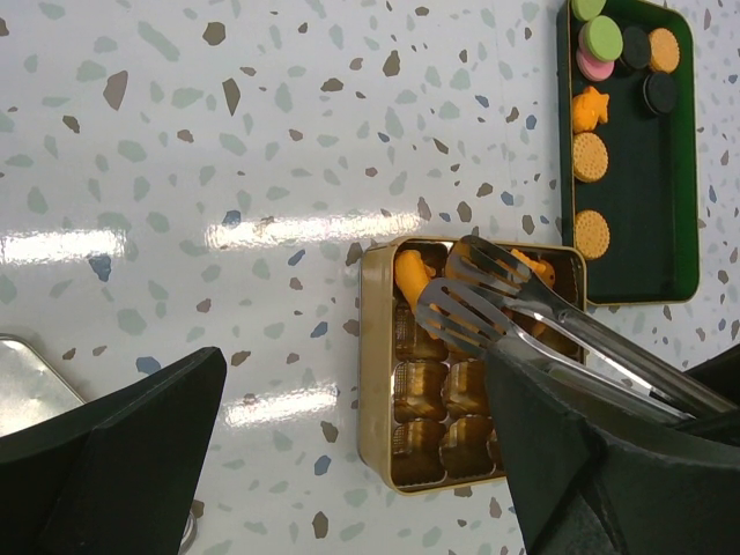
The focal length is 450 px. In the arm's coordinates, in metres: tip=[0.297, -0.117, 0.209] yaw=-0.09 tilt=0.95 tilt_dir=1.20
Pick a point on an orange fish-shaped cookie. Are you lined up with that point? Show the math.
Orange fish-shaped cookie: pixel (590, 104)
Where the gripper would land if it went straight down: (266, 328)
Error right in the image ≈ 0.300 m
Error up in the image ≈ 0.212 m
Image right, in the arm's axes = (cos(yaw), sin(yaw)) = (cos(-0.09), sin(-0.09)) = (0.996, -0.090)
Image up, in the arm's axes = (-sin(yaw), cos(yaw)) = (0.090, 0.996)
Move = error right × image right + error up × image up = 0.300 × (0.996, -0.090) + 0.212 × (0.090, 0.996) = (0.318, 0.184) m
New position = tip + move = (0.297, -0.117) + (0.318, 0.184) = (0.615, 0.067) m
Length of the move = √(0.318² + 0.184²) = 0.367 m
Lined up (within 0.02 m)? 0.367 ≥ 0.02, so no
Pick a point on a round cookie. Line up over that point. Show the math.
Round cookie: pixel (592, 228)
Where the gripper would land if it went straight down: (266, 328)
Error right in the image ≈ 0.304 m
Error up in the image ≈ 0.093 m
Image right, in the arm's axes = (cos(yaw), sin(yaw)) = (cos(-0.09), sin(-0.09)) = (0.996, -0.090)
Image up, in the arm's axes = (-sin(yaw), cos(yaw)) = (0.090, 0.996)
Move = error right × image right + error up × image up = 0.304 × (0.996, -0.090) + 0.093 × (0.090, 0.996) = (0.311, 0.065) m
New position = tip + move = (0.297, -0.117) + (0.311, 0.065) = (0.608, -0.052) m
Length of the move = √(0.311² + 0.065²) = 0.318 m
Lined up already (within 0.02 m)? 0.318 ≥ 0.02, so no
